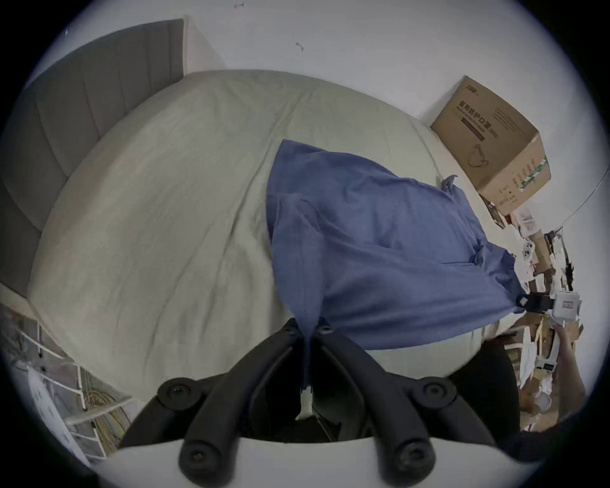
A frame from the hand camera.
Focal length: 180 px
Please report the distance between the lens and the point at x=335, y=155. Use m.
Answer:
0.298
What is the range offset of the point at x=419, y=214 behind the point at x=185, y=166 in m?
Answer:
0.069
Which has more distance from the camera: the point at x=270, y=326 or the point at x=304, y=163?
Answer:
point at x=304, y=163
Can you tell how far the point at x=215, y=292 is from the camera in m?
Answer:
0.169
